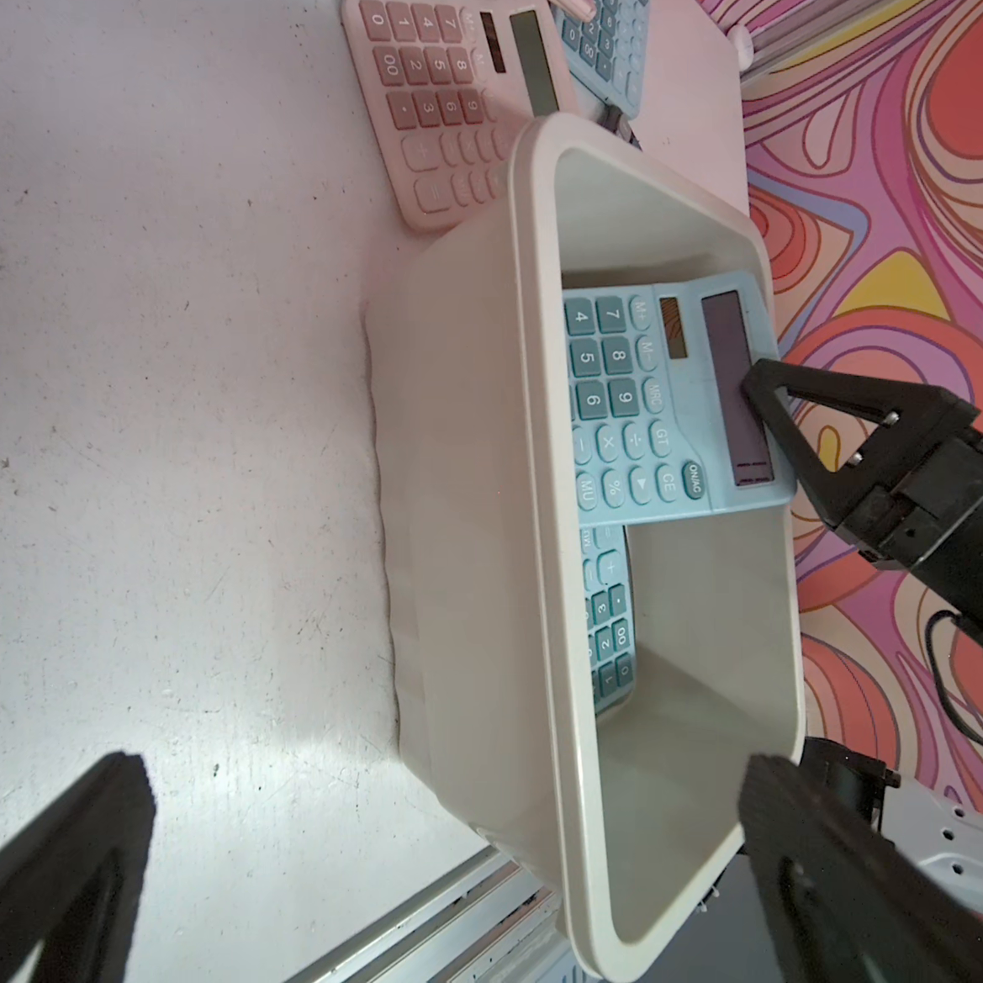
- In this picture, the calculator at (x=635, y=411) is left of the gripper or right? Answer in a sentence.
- Relative to the gripper, the calculator at (x=635, y=411) is on the right.
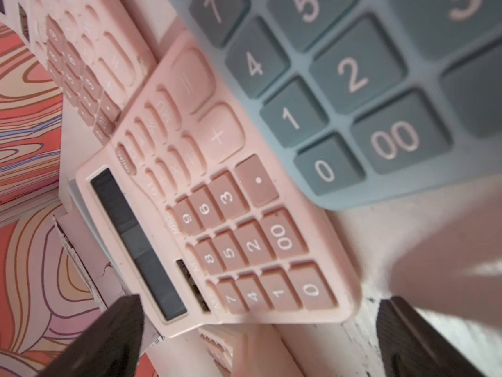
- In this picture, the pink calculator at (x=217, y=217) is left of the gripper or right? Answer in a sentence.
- Relative to the gripper, the pink calculator at (x=217, y=217) is on the left.
